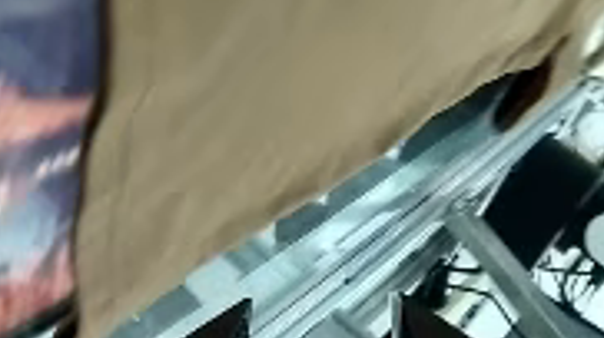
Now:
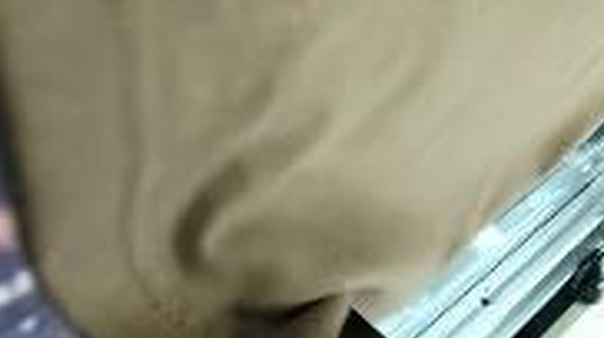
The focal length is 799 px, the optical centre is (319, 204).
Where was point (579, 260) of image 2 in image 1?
[427, 267]
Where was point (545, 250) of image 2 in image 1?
[393, 245]
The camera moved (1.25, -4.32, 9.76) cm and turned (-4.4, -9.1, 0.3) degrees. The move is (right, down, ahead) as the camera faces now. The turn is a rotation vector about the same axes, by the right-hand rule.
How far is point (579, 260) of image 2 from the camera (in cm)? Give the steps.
Same point in image 1: (427, 267)
Lens distortion: small
Corrected for the turn = (427, 267) rotated by (4.4, 9.1, -0.3) degrees = (560, 206)
Parallax in y = 206 - 260 = -54 px
Pixels from centre = 206 - 204 = 2 px
Depth = (focal length * move down - pixels from centre * move ahead) / parallax = (799 * (-4.32) - 2 * 9.76) / (-54) = (-3451.68 - 19.52) / (-54) = -3471.2 / (-54) = 64.3 cm
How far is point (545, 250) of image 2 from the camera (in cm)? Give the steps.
Same point in image 1: (393, 245)
Lens distortion: small
Corrected for the turn = (393, 245) rotated by (4.4, 9.1, -0.3) degrees = (524, 183)
Parallax in y = 183 - 250 = -67 px
Pixels from centre = 183 - 204 = -21 px
Depth = (focal length * move down - pixels from centre * move ahead) / parallax = (799 * (-4.32) - (-21) * 9.76) / (-67) = (-3451.68 - (-204.96)) / (-67) = -3246.72 / (-67) = 48.5 cm
